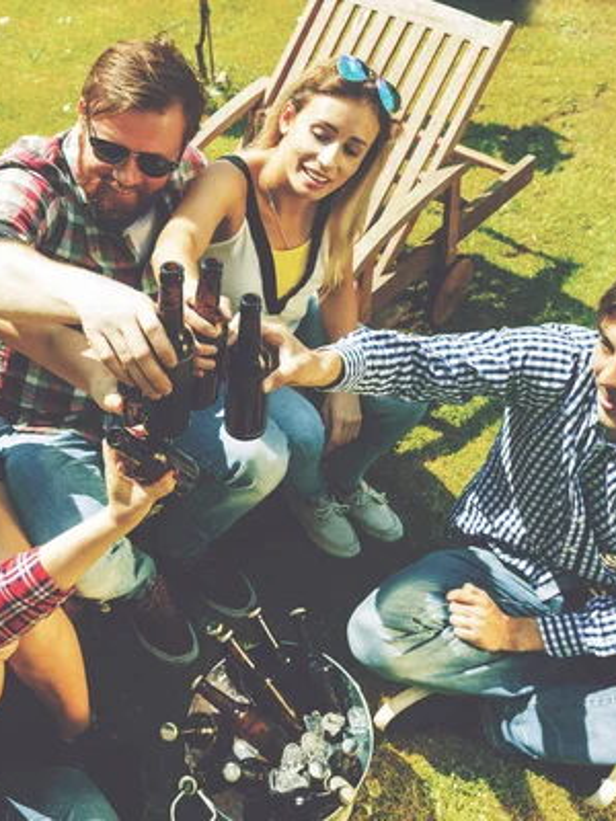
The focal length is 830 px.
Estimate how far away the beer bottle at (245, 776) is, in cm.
274.4
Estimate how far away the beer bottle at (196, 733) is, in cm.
283.7
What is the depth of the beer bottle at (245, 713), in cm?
285.9
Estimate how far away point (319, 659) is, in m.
2.999
